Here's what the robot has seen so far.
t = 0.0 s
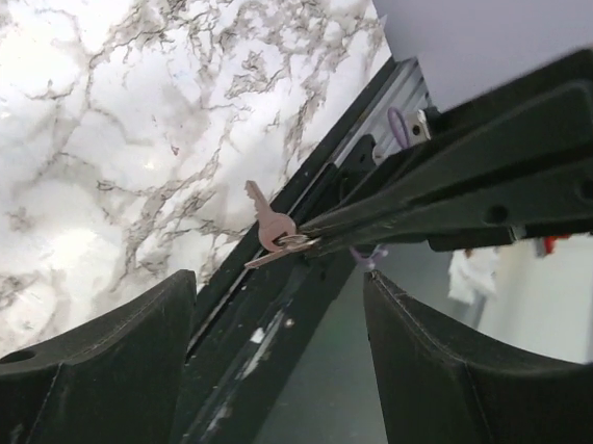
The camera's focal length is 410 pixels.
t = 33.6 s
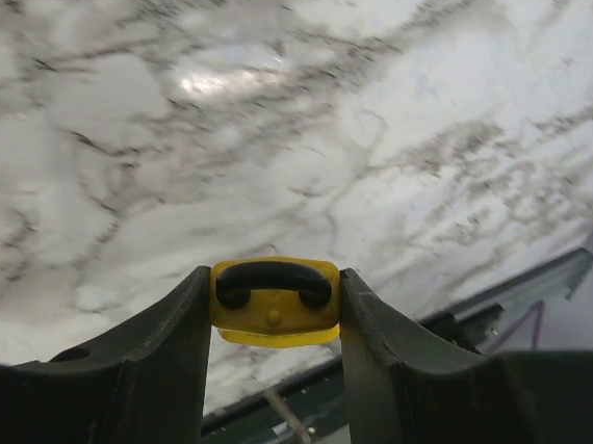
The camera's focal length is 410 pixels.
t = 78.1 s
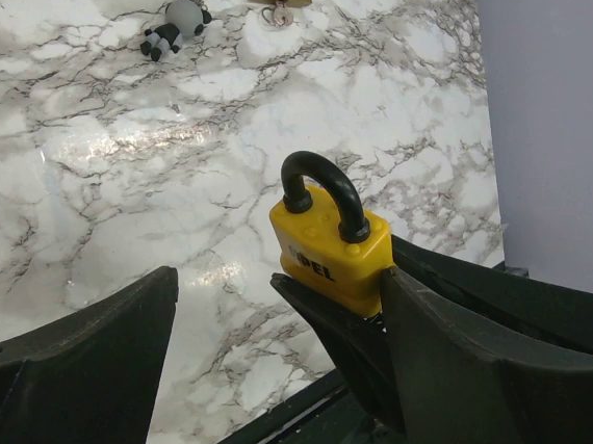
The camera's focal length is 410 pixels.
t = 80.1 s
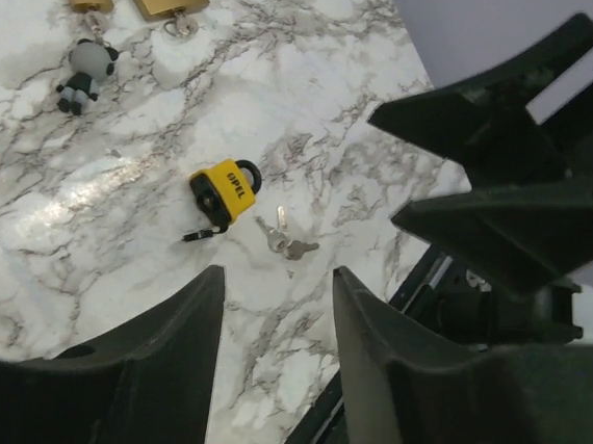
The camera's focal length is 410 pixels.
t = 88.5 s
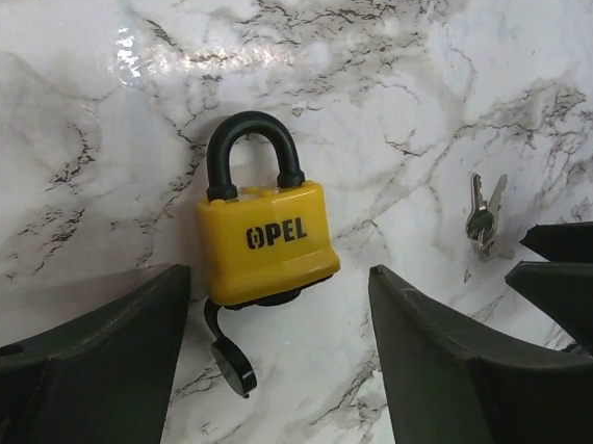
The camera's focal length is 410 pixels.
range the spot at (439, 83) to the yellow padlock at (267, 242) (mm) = 128
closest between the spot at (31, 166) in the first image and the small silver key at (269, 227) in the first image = small silver key at (269, 227) in the first image
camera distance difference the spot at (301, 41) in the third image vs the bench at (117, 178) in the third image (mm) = 102
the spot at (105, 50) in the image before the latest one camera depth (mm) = 292
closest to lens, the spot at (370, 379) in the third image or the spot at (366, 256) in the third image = spot at (366, 256) in the third image
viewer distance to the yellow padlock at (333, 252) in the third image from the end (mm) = 140
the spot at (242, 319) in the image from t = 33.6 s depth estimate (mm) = 130
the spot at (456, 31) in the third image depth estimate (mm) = 557
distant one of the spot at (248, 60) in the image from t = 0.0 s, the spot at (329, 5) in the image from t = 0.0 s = spot at (329, 5) in the image from t = 0.0 s
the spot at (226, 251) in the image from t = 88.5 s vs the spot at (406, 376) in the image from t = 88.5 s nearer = spot at (406, 376) in the image from t = 88.5 s
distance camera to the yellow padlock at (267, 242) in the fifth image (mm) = 138
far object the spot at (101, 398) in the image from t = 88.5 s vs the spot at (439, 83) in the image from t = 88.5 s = spot at (439, 83) in the image from t = 88.5 s
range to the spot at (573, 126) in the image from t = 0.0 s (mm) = 145
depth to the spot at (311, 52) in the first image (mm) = 487
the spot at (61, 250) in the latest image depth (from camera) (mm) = 130
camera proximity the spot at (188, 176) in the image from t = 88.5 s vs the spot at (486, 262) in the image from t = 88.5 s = spot at (188, 176) in the image from t = 88.5 s
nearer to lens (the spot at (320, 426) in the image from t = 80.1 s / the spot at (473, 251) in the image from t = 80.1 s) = spot at (473, 251) in the image from t = 80.1 s
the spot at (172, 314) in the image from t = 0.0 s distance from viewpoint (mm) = 120
